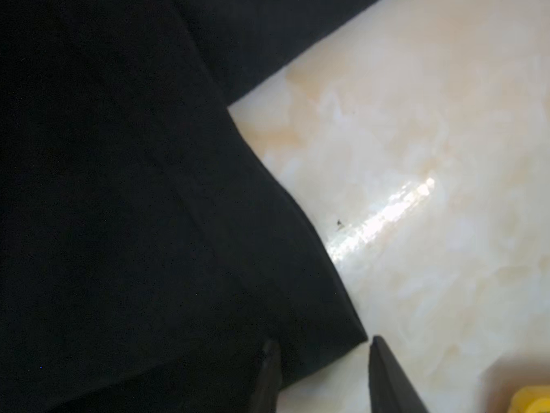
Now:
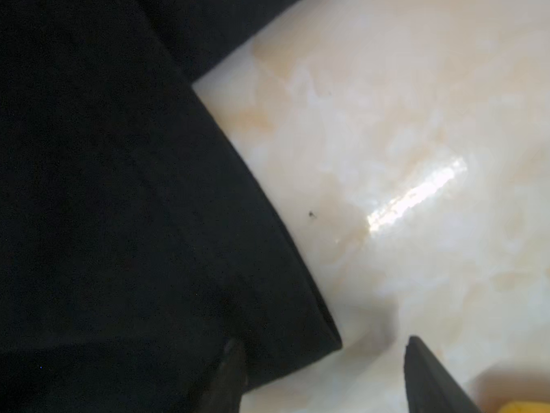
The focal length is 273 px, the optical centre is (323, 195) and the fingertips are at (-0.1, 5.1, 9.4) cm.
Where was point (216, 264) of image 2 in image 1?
[249, 274]
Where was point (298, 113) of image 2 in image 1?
[326, 130]
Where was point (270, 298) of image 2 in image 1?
[300, 307]
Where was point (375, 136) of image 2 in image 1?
[393, 149]
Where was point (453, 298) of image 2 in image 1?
[464, 293]
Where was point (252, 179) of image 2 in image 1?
[284, 192]
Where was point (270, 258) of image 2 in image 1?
[300, 268]
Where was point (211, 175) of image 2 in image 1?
[244, 189]
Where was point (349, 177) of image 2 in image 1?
[372, 187]
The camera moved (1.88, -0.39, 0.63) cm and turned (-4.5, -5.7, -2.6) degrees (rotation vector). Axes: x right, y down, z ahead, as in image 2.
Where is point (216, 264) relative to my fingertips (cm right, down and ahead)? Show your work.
Same point in image 1: (249, 274)
Lens distortion: small
Without the rotation = (249, 274) rotated by (4.5, 5.7, 2.6) degrees = (276, 247)
Shift in x = 276 - 216 = 60 px
Pixels from centre = 276 - 323 = -47 px
Depth = (focal length * move right - pixels from centre * move ahead) / shift = (273 * 1.88 - (-47) * 0.63) / 60 = (513.24 - (-29.61)) / 60 = 542.85 / 60 = 9.0 cm
Right of the camera ~ -3.5 cm
Down from the camera ~ 2.1 cm
Offset = (right, down, depth) - fingertips = (-3.5, 2.1, 9.0) - (-0.1, 5.1, 9.4) = (-3.4, -3.0, -0.4) cm
Between the fingers? no
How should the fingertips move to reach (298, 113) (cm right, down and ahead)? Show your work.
Same point in image 1: (326, 130)
Lens distortion: small
Without the rotation = (326, 130) rotated by (4.5, 5.7, 2.6) degrees = (357, 107)
Shift in x = 357 - 298 = 59 px
Pixels from centre = 357 - 323 = 34 px
Depth = (focal length * move right - pixels from centre * move ahead) / shift = (273 * 1.88 - 34 * 0.63) / 59 = (513.24 - 21.42) / 59 = 491.82 / 59 = 8.3 cm
Right of the camera ~ -0.8 cm
Down from the camera ~ -2.3 cm
Offset = (right, down, depth) - fingertips = (-0.8, -2.3, 8.3) - (-0.1, 5.1, 9.4) = (-0.7, -7.4, -1.1) cm
Between the fingers? no
